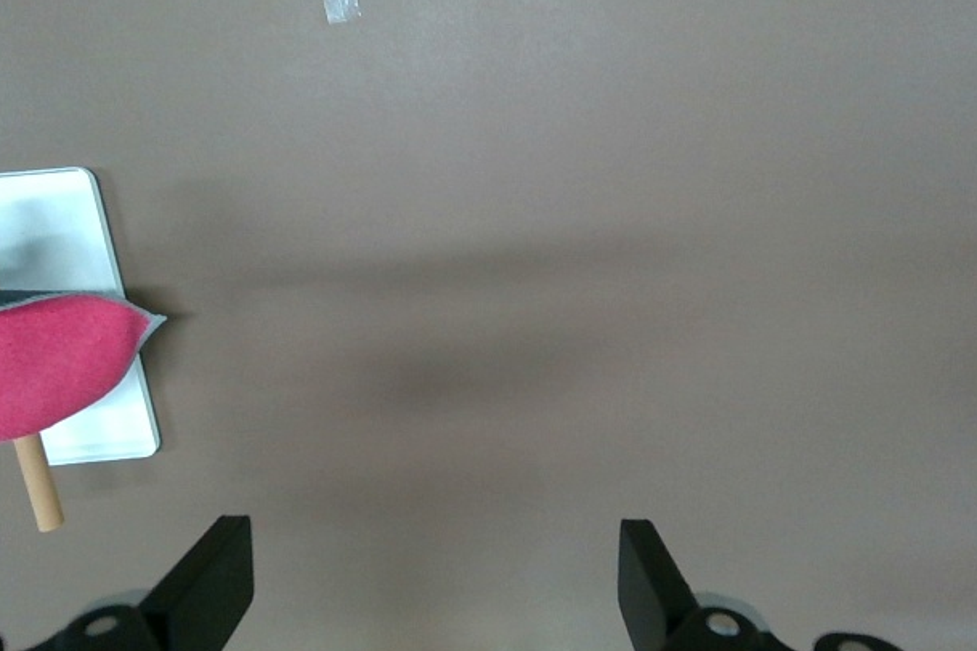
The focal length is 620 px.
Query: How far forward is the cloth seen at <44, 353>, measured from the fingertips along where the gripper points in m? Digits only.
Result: 0.242
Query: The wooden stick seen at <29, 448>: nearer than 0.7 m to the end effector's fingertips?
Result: Yes
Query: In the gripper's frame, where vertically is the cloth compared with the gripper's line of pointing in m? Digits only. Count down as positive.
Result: -0.003
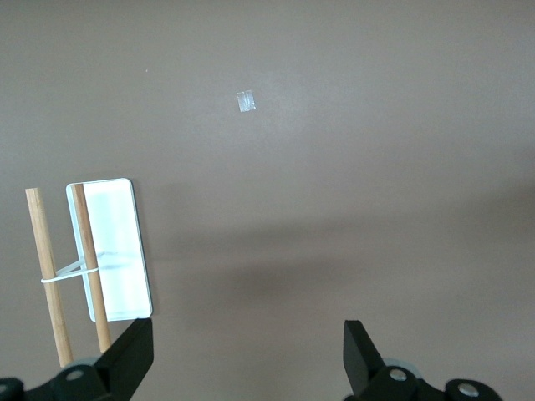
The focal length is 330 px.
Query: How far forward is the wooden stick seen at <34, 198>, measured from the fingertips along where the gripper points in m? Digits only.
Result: 0.235
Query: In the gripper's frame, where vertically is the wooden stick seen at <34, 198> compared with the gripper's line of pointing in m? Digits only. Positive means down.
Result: -0.049
